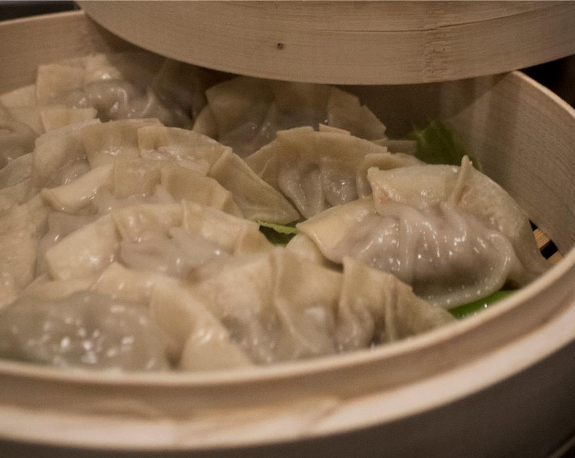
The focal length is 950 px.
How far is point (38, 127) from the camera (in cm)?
40.6
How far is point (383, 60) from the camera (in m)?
0.344
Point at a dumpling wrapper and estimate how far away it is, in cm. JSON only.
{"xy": [310, 305], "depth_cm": 29.2}
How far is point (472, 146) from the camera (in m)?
0.389
